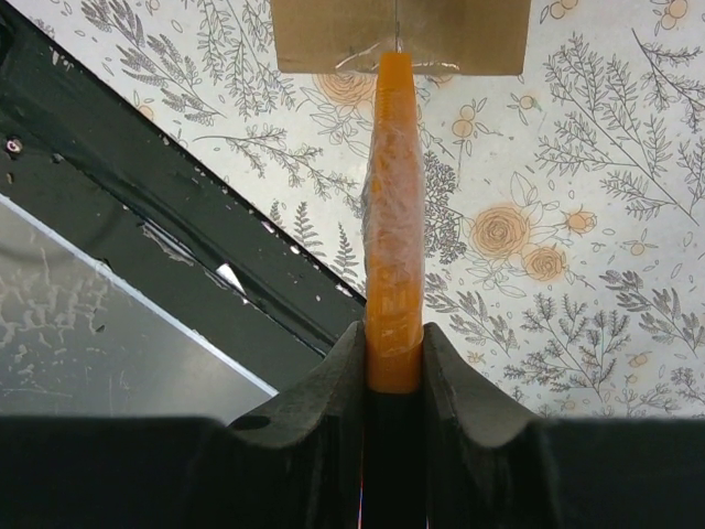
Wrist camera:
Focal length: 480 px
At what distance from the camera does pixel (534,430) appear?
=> 3.1 cm
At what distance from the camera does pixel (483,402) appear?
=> 7.9 cm
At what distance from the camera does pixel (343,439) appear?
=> 6.5 cm
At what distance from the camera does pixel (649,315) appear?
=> 33.9 cm
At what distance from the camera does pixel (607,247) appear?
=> 32.1 cm
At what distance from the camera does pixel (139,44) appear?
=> 31.1 cm
